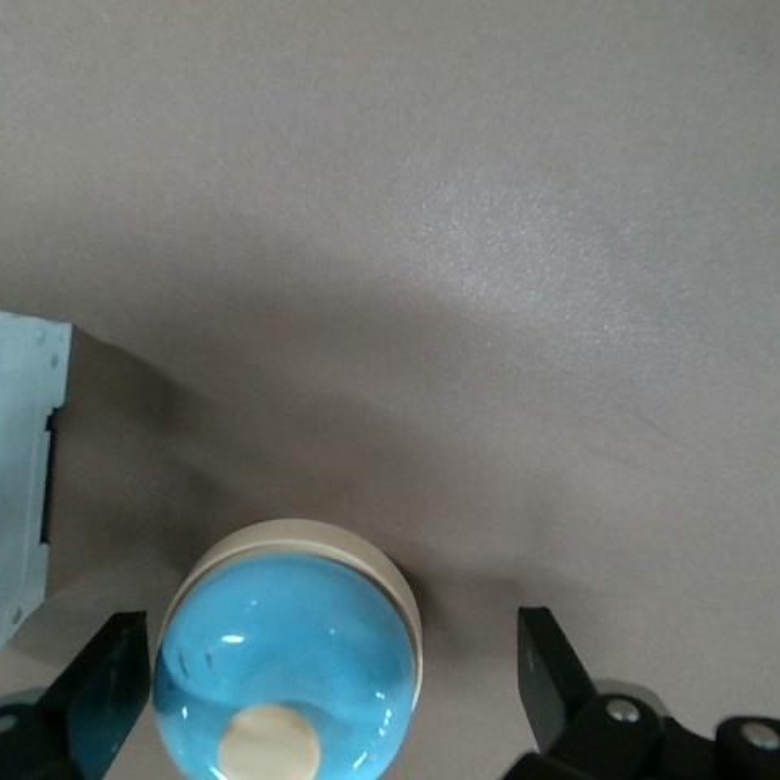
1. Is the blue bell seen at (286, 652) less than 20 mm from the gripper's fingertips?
No
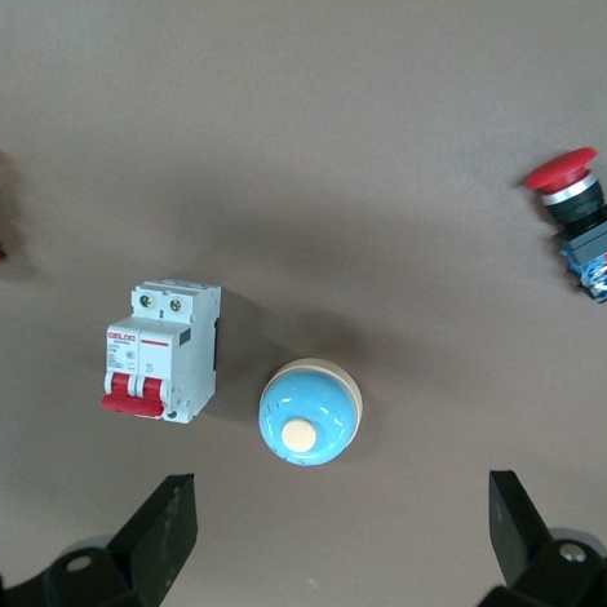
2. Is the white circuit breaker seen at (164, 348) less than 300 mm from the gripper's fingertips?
Yes
